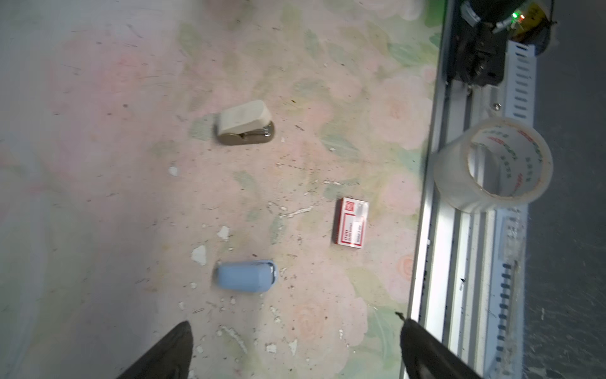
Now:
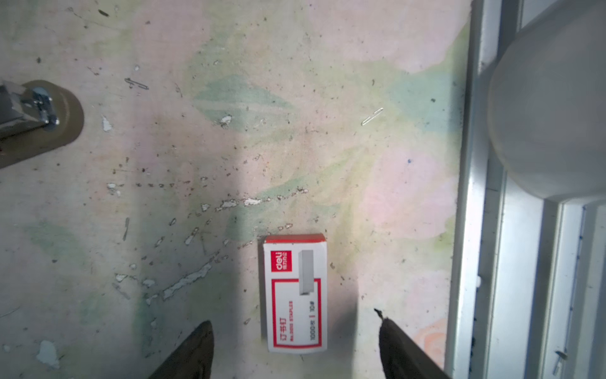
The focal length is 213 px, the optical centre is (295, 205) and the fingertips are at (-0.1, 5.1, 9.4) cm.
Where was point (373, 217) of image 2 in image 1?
[386, 200]
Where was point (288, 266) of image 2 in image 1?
[352, 209]
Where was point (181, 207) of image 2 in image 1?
[306, 179]
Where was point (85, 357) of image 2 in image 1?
[242, 238]
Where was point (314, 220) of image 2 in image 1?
[361, 196]
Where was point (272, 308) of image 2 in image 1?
[342, 225]
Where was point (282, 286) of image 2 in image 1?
[348, 217]
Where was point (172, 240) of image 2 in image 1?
[299, 191]
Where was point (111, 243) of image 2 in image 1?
[271, 187]
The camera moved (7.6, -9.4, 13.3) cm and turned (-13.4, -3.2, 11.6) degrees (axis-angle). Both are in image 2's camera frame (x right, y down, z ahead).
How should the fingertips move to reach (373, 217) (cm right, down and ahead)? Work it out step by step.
Match in image 1: (386, 200)
Lens distortion: small
Corrected for the turn = (386, 200) rotated by (13.4, 3.2, -11.6) degrees = (397, 127)
Disparity in y = 127 - 217 = -90 px
Pixels from centre = 127 - 205 = -78 px
Depth = (focal length * move down - pixels from centre * move ahead) / disparity = (213 * (-9.4) - (-78) * 13.3) / (-90) = (-2002.2 - (-1037.4)) / (-90) = -964.8 / (-90) = 10.7 cm
Right of the camera = (x - centre x) * depth / focal length = (373 - 295) * 10.7 / 213 = 3.9 cm
Down from the camera = (y - centre y) * depth / focal length = (217 - 205) * 10.7 / 213 = 0.6 cm
Offset = (right, down, depth) - fingertips = (3.9, 0.6, 10.7) - (-0.1, 5.1, 9.4) = (4.0, -4.5, 1.3) cm
Would the fingertips close on that exact spot? no
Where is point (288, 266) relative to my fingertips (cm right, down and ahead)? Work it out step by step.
Match in image 1: (352, 209)
Lens distortion: small
Corrected for the turn = (352, 209) rotated by (13.4, 3.2, -11.6) degrees = (361, 145)
Disparity in y = 145 - 266 = -121 px
Pixels from centre = 145 - 205 = -60 px
Depth = (focal length * move down - pixels from centre * move ahead) / disparity = (213 * (-9.4) - (-60) * 13.3) / (-121) = (-2002.2 - (-798)) / (-121) = -1204.2 / (-121) = 10.0 cm
Right of the camera: about -0.3 cm
Down from the camera: about 2.6 cm
Offset = (right, down, depth) - fingertips = (-0.3, 2.6, 10.0) - (-0.1, 5.1, 9.4) = (-0.2, -2.5, 0.6) cm
Would the fingertips close on that exact spot? no
